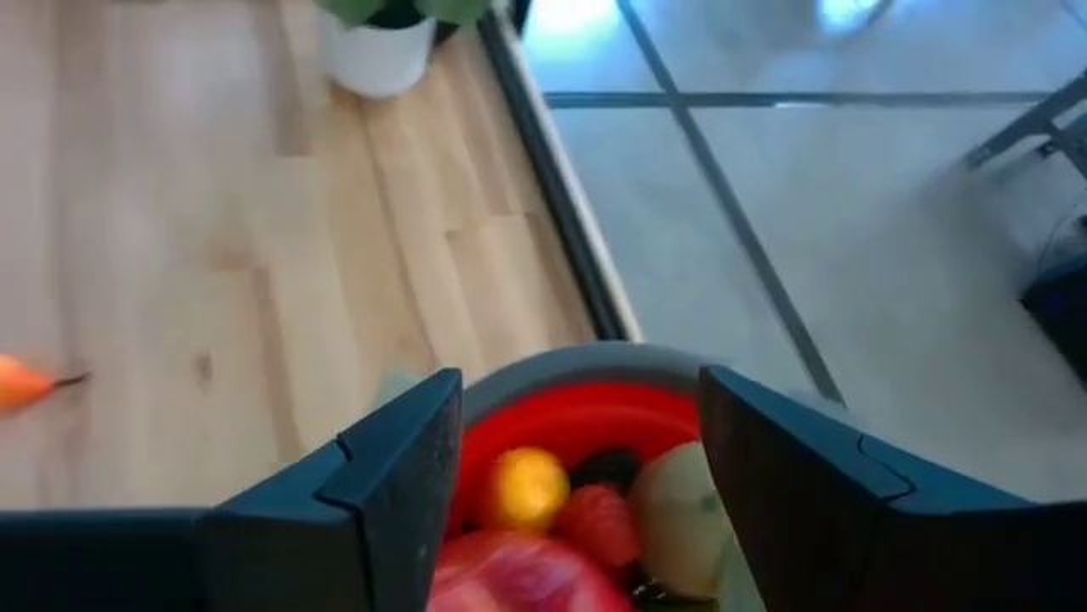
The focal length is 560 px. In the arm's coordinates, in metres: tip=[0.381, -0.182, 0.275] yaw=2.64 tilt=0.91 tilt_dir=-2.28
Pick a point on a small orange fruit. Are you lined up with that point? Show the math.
Small orange fruit: at (527, 492)
Where the gripper would land if lowered straight down: (510, 482)
Gap right in the image ~ 0.005 m
Gap up in the image ~ -0.003 m
Image right, in the arm's axes = (cos(yaw), sin(yaw)) = (cos(2.64), sin(2.64)) = (-0.877, 0.481)
Image up, in the arm's axes = (-sin(yaw), cos(yaw)) = (-0.481, -0.877)
Move = gap right * image right + gap up * image up = 0.005 * (-0.877, 0.481) + (-0.003) * (-0.481, -0.877) = (-0.003, 0.005) m
New position = tip + move = (0.381, -0.182) + (-0.003, 0.005) = (0.378, -0.177) m
Distance to move = sqrt((-0.003)**2 + 0.005**2) = 0.006 m
Lined up (within 0.02 m)? 0.006 < 0.02, so yes
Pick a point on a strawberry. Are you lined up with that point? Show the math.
Strawberry: at (595, 526)
Where the gripper would land if lowered straight down: (510, 482)
Gap right in the image ~ 0.028 m
Gap up in the image ~ -0.012 m
Image right, in the arm's axes = (cos(yaw), sin(yaw)) = (cos(2.64), sin(2.64)) = (-0.877, 0.481)
Image up, in the arm's axes = (-sin(yaw), cos(yaw)) = (-0.481, -0.877)
Move = gap right * image right + gap up * image up = 0.028 * (-0.877, 0.481) + (-0.012) * (-0.481, -0.877) = (-0.019, 0.024) m
New position = tip + move = (0.381, -0.182) + (-0.019, 0.024) = (0.362, -0.158) m
Distance to move = sqrt((-0.019)**2 + 0.024**2) = 0.031 m
Lined up (within 0.02 m)? 0.031 >= 0.02, so no
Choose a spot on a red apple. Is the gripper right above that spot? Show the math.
Red apple: at (506, 570)
Where the gripper would land if lowered straight down: (510, 482)
Gap right in the image ~ -0.004 m
Gap up in the image ~ -0.027 m
Image right, in the arm's axes = (cos(yaw), sin(yaw)) = (cos(2.64), sin(2.64)) = (-0.877, 0.481)
Image up, in the arm's axes = (-sin(yaw), cos(yaw)) = (-0.481, -0.877)
Move = gap right * image right + gap up * image up = -0.004 * (-0.877, 0.481) + (-0.027) * (-0.481, -0.877) = (0.016, 0.022) m
New position = tip + move = (0.381, -0.182) + (0.016, 0.022) = (0.397, -0.160) m
Distance to move = sqrt(0.016**2 + 0.022**2) = 0.027 m
Lined up (within 0.02 m)? 0.027 >= 0.02, so no
